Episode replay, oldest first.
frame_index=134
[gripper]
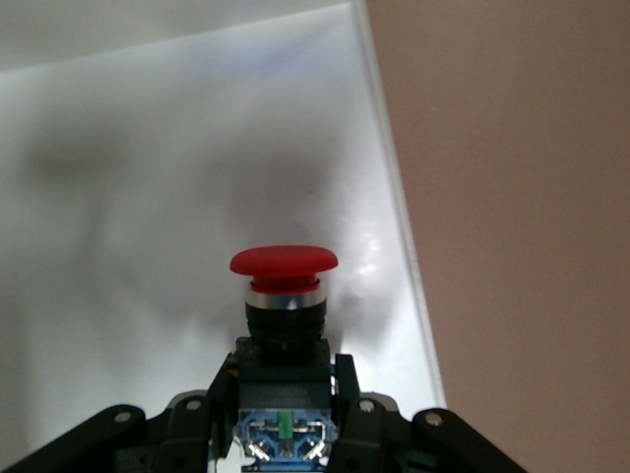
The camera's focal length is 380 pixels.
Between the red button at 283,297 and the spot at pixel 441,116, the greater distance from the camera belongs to the spot at pixel 441,116.
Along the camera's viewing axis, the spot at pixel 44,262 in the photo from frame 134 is 170mm out.
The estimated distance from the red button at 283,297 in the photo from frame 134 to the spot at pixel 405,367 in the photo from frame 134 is 79mm.
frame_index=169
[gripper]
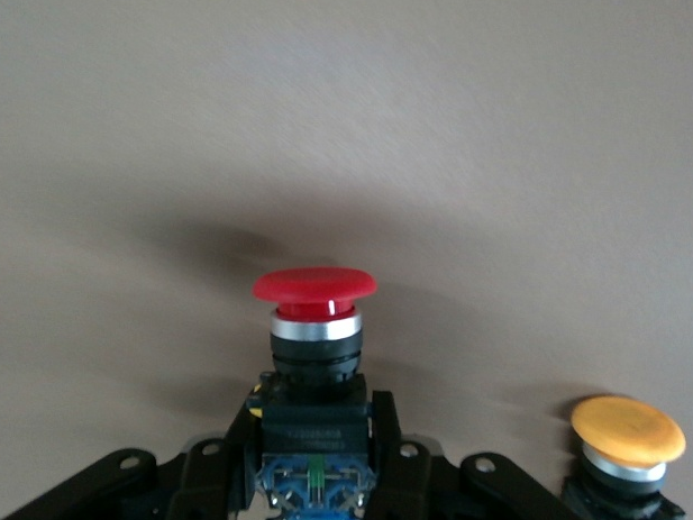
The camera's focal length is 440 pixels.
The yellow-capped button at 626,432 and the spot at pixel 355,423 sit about 121mm from each other.
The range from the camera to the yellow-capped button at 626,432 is 173mm.
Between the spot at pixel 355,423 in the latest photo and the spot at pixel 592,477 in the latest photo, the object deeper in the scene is the spot at pixel 592,477 in the latest photo.
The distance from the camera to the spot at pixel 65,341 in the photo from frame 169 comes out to 175mm.
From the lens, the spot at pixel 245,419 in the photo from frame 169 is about 136mm away.
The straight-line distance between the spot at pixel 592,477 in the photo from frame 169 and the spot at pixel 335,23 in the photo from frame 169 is 208mm.
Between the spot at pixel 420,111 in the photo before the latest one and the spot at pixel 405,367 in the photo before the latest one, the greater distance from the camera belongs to the spot at pixel 420,111 in the photo before the latest one.
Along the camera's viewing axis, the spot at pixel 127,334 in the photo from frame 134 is 173mm out.
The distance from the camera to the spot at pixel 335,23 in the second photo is 156mm.
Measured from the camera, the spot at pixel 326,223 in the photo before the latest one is 173mm away.
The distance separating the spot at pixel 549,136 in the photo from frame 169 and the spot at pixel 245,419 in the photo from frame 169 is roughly 151mm.
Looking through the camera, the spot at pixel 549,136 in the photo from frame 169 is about 166mm away.
